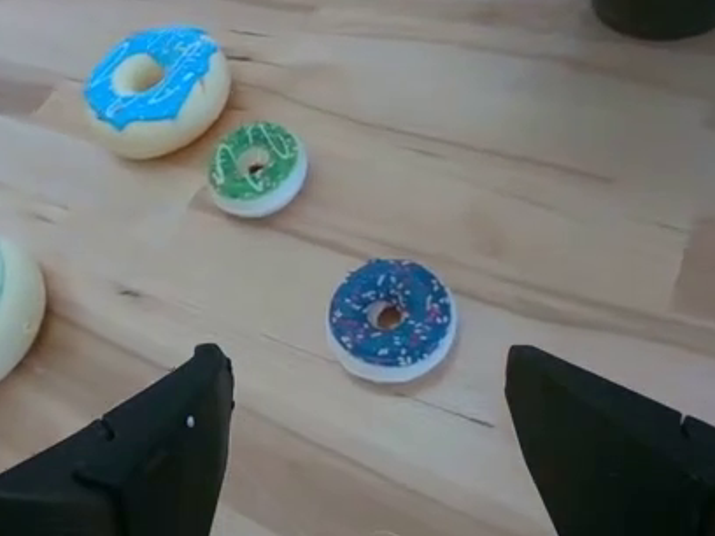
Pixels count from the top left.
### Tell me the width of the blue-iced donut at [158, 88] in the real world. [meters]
Just about 0.080 meters.

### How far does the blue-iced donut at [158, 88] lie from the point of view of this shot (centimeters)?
Its depth is about 29.6 centimeters.

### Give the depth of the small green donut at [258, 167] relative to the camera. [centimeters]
The small green donut at [258, 167] sits about 26.7 centimeters away.

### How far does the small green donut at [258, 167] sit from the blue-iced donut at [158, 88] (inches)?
About 3.1 inches.

